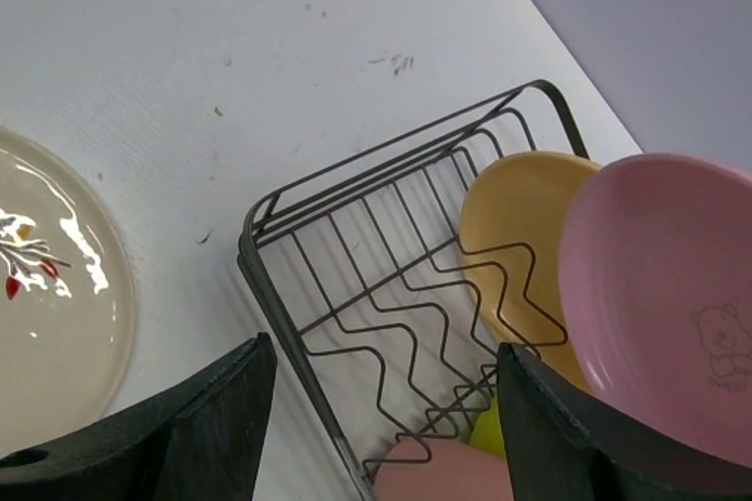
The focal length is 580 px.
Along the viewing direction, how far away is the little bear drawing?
Roughly 27.0 centimeters
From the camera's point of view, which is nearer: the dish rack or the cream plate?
The cream plate
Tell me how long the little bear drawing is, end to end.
Roughly 3.3 centimeters
